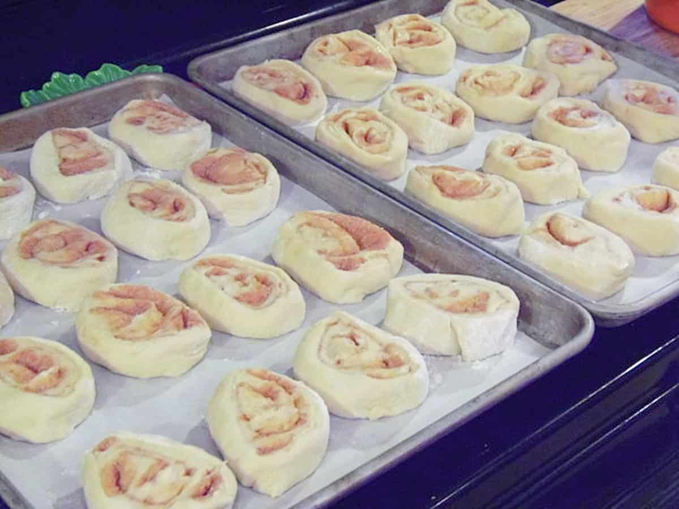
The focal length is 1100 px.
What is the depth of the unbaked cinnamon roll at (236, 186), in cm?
77.2
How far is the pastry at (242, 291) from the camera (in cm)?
66.0
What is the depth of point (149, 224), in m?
0.712
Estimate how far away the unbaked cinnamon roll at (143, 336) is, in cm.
62.6
